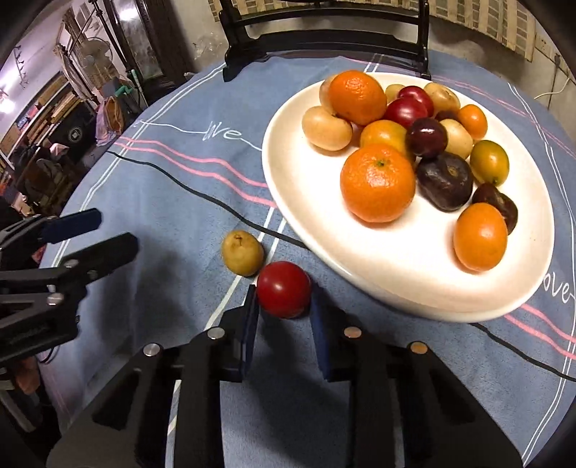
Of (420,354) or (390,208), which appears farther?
(390,208)

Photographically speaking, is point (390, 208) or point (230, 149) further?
point (230, 149)

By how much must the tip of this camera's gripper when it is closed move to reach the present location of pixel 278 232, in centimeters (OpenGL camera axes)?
(-0.6, 3.8, -2.1)

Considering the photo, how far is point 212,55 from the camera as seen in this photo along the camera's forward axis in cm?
94.1

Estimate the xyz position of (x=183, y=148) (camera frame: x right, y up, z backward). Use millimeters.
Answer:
(-120, 103, -227)

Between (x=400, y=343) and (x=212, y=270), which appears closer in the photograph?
(x=400, y=343)

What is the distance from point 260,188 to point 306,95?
105 mm

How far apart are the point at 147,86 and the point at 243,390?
1.913 meters

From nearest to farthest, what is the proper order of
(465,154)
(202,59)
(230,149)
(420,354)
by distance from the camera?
(420,354) → (465,154) → (230,149) → (202,59)

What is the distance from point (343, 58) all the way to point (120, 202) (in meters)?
0.409

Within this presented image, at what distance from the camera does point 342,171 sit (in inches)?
4.76

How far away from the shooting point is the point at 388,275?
0.110 meters

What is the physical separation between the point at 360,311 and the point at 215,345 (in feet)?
0.269

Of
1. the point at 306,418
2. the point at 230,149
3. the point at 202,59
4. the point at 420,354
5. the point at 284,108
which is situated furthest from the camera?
the point at 202,59

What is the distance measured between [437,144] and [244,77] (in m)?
0.339

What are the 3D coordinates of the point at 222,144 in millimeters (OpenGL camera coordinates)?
(-62, 90, -200)

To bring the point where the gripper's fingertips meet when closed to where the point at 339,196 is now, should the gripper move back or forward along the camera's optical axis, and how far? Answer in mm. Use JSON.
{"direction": "forward", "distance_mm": 19}

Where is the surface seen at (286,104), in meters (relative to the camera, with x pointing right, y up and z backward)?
(0.001, 0.116, -0.172)

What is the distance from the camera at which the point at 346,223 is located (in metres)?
0.136

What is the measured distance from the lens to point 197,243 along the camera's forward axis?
0.159 metres

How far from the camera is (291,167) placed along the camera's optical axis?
0.505 ft

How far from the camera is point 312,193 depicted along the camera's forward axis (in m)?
0.148

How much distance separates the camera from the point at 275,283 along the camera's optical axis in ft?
0.353

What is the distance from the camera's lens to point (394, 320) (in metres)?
0.108

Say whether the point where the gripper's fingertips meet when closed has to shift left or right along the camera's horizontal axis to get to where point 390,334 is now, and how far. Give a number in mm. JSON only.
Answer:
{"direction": "right", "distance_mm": 58}

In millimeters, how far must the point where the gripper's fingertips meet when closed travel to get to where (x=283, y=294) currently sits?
25
